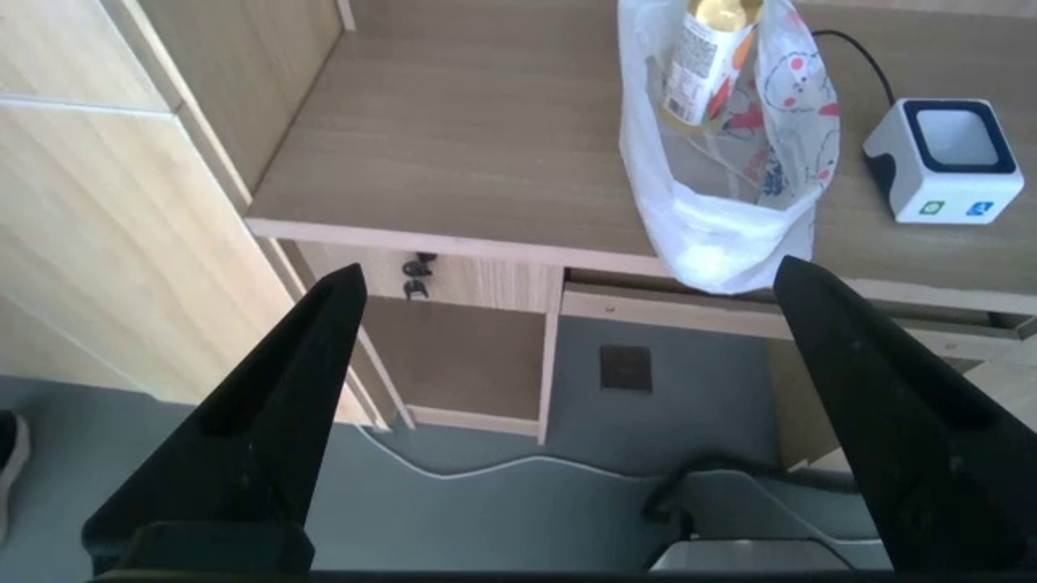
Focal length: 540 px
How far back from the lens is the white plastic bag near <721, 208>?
Around 40.4 cm.
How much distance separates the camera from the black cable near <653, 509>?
105.9 cm from the camera.
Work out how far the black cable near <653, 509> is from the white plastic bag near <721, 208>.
Roughly 81.9 cm in a straight line.
